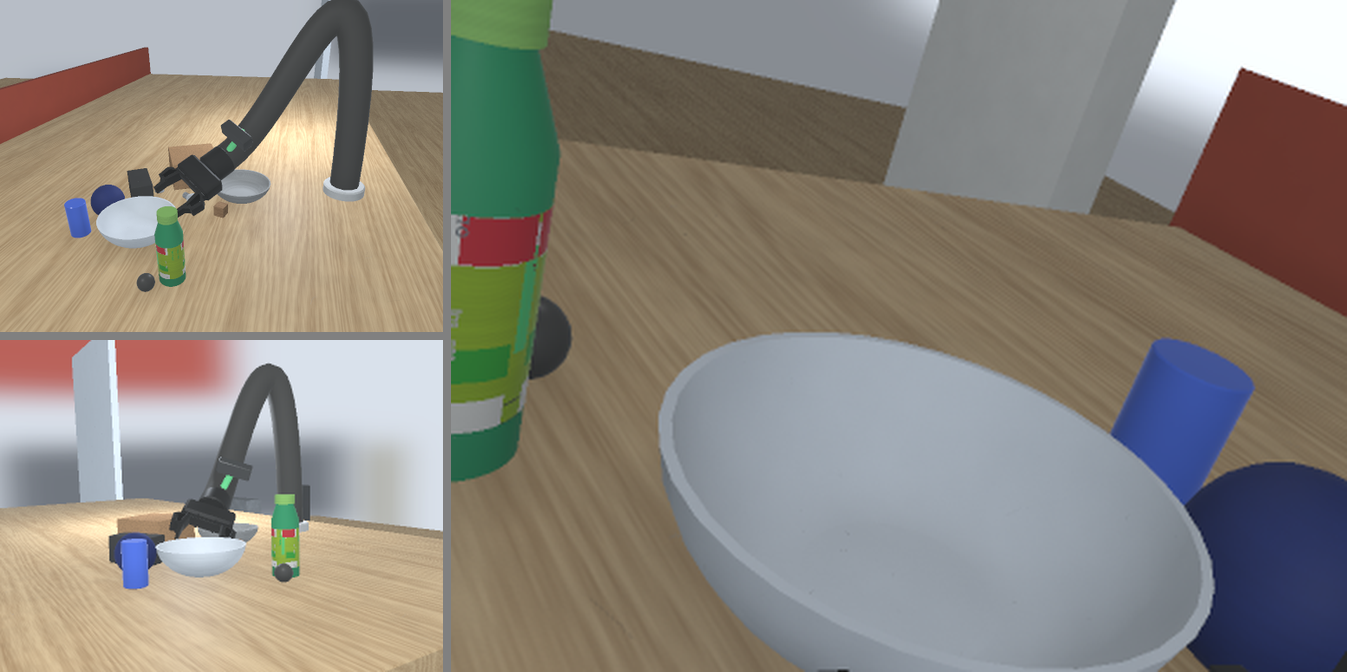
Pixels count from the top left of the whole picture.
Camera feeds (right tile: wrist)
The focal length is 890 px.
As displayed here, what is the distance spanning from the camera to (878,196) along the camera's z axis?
0.627 meters

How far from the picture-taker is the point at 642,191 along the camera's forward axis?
48.1 centimetres

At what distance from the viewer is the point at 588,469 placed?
0.253 metres

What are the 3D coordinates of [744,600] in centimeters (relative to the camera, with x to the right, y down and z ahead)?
(-3.0, 5.2, 17.3)

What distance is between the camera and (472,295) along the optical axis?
212 millimetres

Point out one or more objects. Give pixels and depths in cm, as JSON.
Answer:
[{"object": "bowl", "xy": [928, 526], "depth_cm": 26.9}, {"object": "cylinder", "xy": [1182, 414], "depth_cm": 28.4}, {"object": "ball", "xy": [1298, 576], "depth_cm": 21.5}]

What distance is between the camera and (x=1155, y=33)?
1.207m

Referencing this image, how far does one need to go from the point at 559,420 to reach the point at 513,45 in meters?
0.115

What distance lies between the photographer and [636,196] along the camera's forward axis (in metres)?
0.471

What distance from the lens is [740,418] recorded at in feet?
0.826

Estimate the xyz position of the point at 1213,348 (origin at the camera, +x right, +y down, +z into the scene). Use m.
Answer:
(0.198, 0.008, 0.551)

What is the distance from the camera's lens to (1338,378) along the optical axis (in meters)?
0.577
